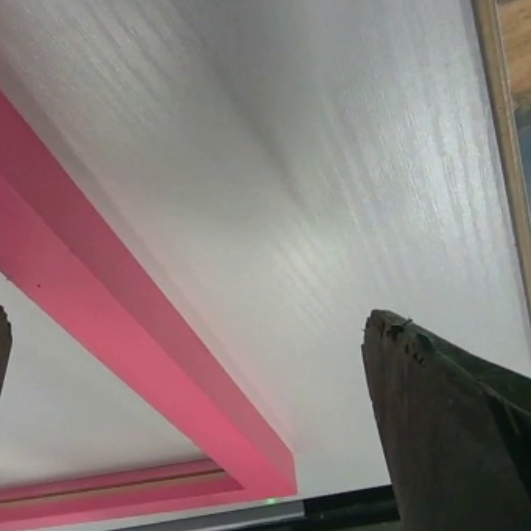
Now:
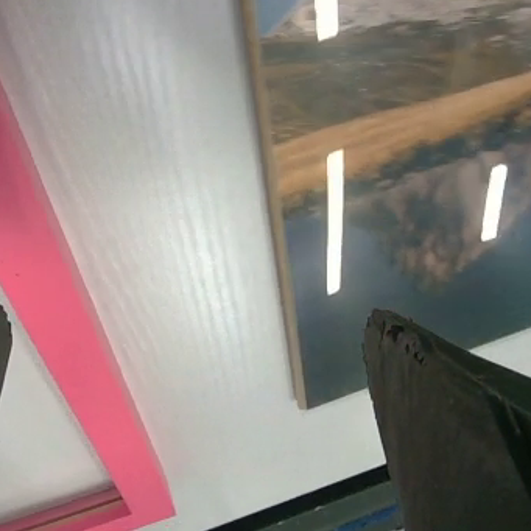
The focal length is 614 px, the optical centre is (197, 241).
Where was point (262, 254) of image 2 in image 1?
[483, 181]
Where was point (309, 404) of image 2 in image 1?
out of view
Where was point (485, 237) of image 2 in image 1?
out of view
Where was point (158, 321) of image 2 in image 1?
[330, 271]
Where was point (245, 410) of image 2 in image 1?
hidden
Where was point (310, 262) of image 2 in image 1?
out of view
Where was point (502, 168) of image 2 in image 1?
out of view
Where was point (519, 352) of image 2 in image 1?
out of view
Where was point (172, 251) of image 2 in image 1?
[338, 183]
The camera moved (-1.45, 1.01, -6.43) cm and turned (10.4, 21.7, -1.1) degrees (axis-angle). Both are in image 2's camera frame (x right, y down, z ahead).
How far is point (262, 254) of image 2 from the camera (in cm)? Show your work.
In image 1: (483, 181)
Lens distortion: small
Corrected for the turn = (483, 181) rotated by (-10.4, -21.7, 1.1) degrees = (232, 297)
Shift in y = 297 - 254 = 43 px
Pixels from centre = 297 - 241 = 56 px
Depth = (focal length · move down - pixels from centre · move ahead) / shift = (614 · 1.01 - 56 · (-6.43)) / 43 = (620.14 - (-360.08)) / 43 = 980.22 / 43 = 22.8 cm
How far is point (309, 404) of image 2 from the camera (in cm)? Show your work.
In image 1: out of view, so can't triangulate
Depth by eye ≈ 31.7 cm
